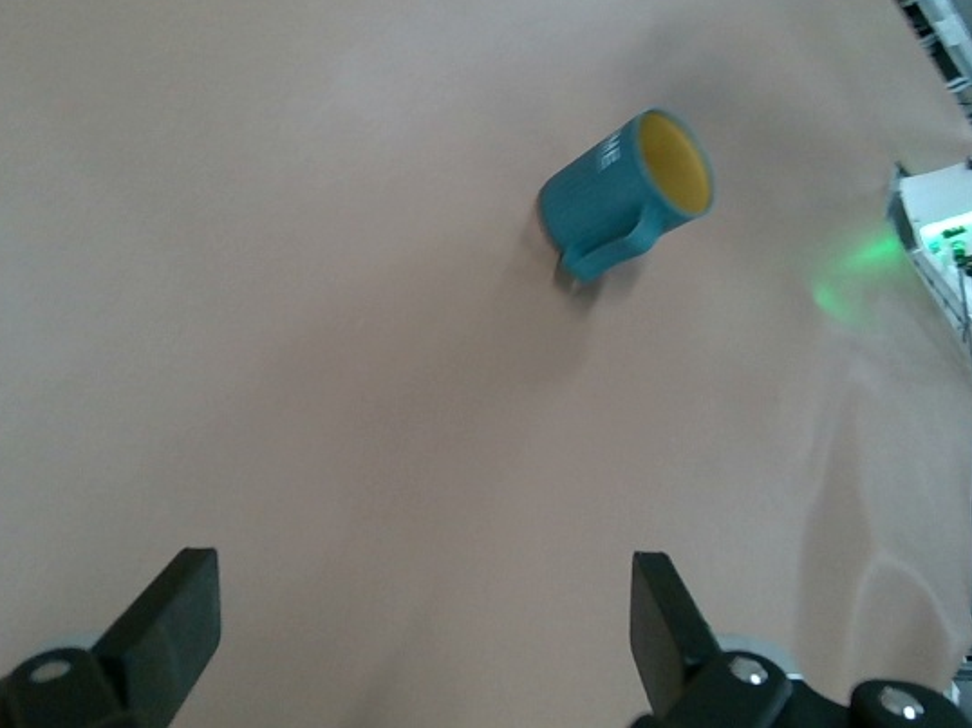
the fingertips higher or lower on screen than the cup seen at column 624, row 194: Lower.
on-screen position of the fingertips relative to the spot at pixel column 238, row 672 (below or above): Above.
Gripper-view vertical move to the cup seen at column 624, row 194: Up.
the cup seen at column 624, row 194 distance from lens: 17.8 inches.
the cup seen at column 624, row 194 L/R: Right.
